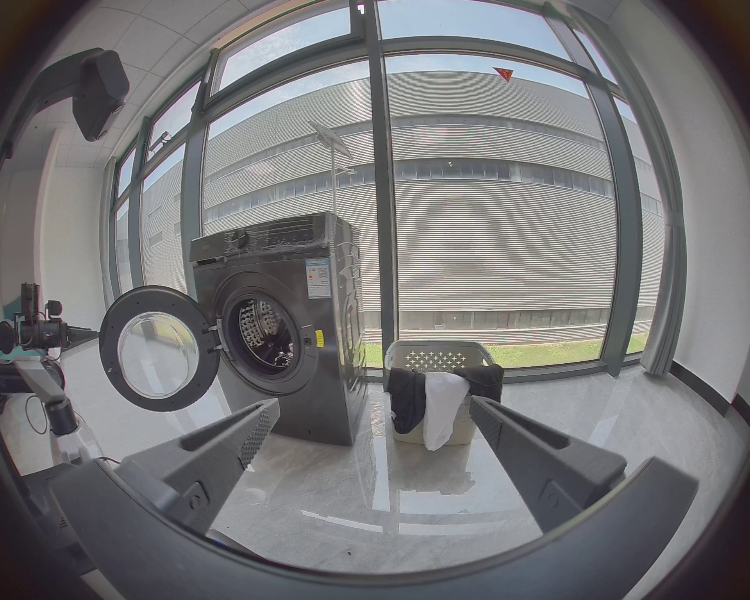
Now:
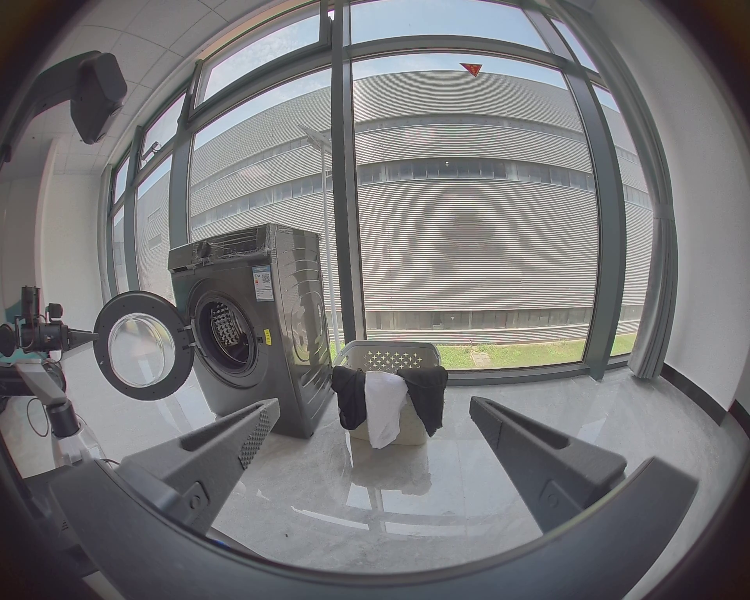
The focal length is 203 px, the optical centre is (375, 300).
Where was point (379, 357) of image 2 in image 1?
[423, 357]
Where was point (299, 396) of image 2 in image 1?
[345, 402]
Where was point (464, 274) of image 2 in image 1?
[499, 275]
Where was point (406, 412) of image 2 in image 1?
[460, 412]
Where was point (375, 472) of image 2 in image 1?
[429, 475]
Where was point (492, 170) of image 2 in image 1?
[525, 174]
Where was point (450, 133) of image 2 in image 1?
[486, 135]
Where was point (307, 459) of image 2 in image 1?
[354, 468]
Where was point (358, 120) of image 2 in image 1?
[394, 115]
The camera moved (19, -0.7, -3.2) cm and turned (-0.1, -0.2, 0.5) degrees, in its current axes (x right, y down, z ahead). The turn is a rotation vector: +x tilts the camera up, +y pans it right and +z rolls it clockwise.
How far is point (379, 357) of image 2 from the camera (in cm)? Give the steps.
Same point in image 1: (423, 357)
Lens distortion: small
Without the rotation = (423, 357) rotated by (0.1, 0.2, -0.5) degrees = (424, 356)
Parallax in x = 424 - 379 = 45 px
Pixels from centre = 424 - 375 = 49 px
Depth = (focal length * move right - pixels from centre * move ahead) / parallax = (203 * 19 - 49 * (-3.2)) / 45 = (3857 - (-156.8)) / 45 = 4013.8 / 45 = 89.2 cm
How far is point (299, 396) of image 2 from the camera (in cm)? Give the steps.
Same point in image 1: (345, 402)
Lens distortion: too large to triangulate
Depth by eye: about 67.1 cm
